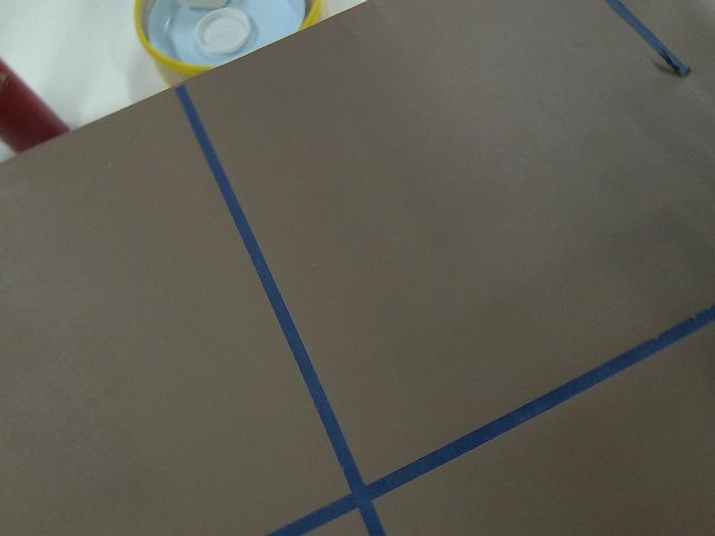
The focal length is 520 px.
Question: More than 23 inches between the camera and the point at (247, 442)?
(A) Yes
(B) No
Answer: (B)

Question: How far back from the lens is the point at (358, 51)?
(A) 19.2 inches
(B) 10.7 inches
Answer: (A)

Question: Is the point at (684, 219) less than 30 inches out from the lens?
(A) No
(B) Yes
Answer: (B)

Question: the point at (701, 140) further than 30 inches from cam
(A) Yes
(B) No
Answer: (B)

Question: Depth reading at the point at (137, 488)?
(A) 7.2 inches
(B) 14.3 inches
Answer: (B)

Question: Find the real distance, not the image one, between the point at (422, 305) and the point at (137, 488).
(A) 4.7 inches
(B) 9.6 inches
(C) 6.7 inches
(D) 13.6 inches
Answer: (B)

